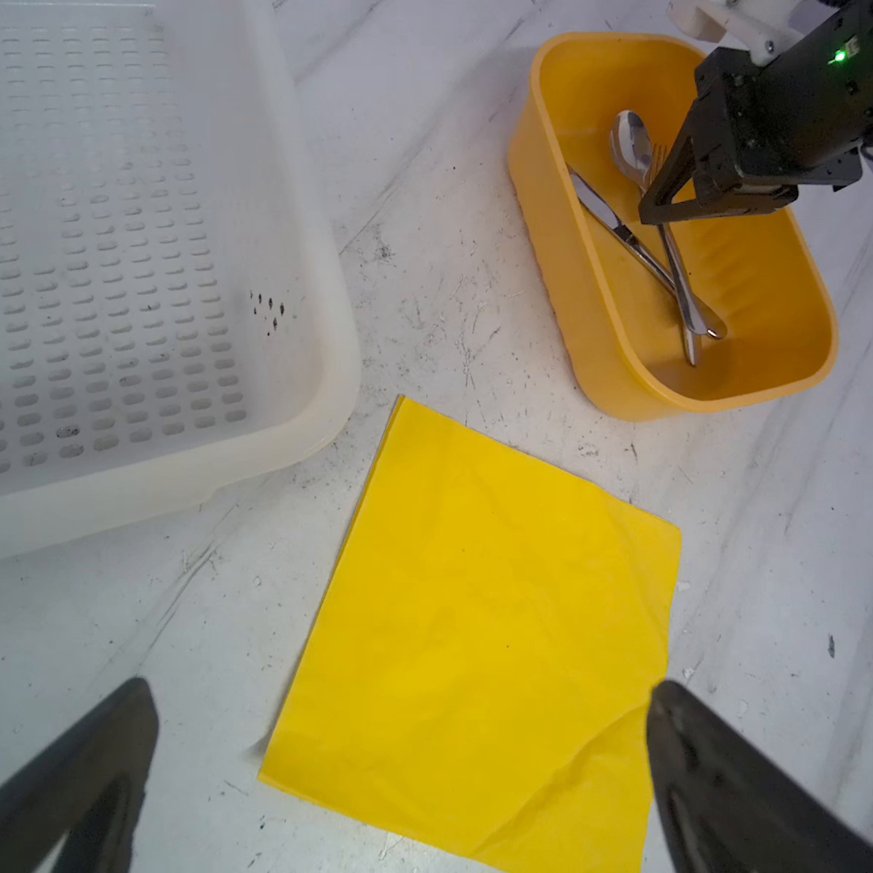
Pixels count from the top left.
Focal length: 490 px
- Measured against the white perforated basket at <38, 332>, does the silver spoon at <631, 143> sit left or right in the frame?
- Right
- Would a 600 mm forward shift leave the gripper's fingertips short of the silver spoon at <631, 143>?
- No
